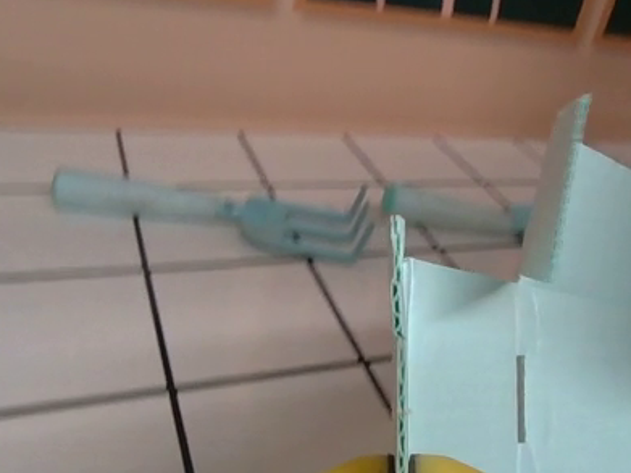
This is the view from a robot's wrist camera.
What's nearer the camera in this picture, point (315, 159) or point (507, 234)? -> point (507, 234)
Estimate depth: point (523, 465). Use cm. -> 14.2
does point (367, 86) sit closer to the lens than point (330, 447) does
Answer yes or no. -> No
In terms of depth, which comes first from the camera: point (523, 179) or point (115, 354)? -> point (115, 354)
How far does point (315, 159) sit from point (367, 86)? Use cm. -> 12.0
